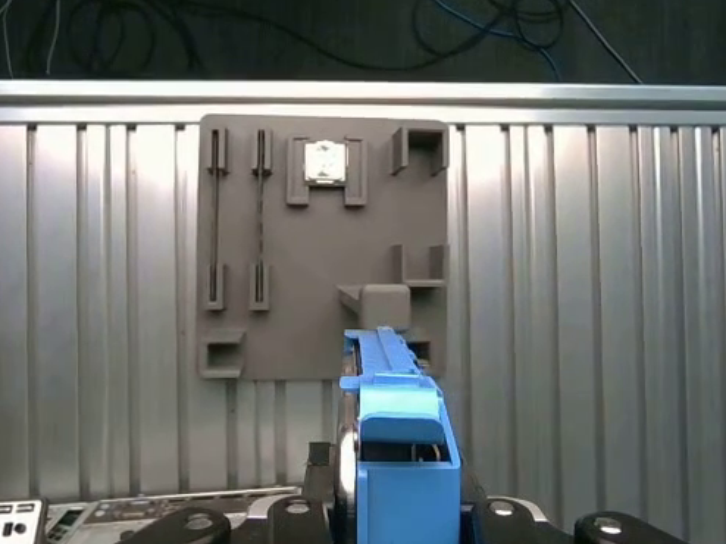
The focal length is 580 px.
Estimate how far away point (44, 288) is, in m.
0.466
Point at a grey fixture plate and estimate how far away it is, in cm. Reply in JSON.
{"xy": [312, 249], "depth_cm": 47.6}
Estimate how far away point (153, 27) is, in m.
1.264
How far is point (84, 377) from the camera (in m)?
0.466
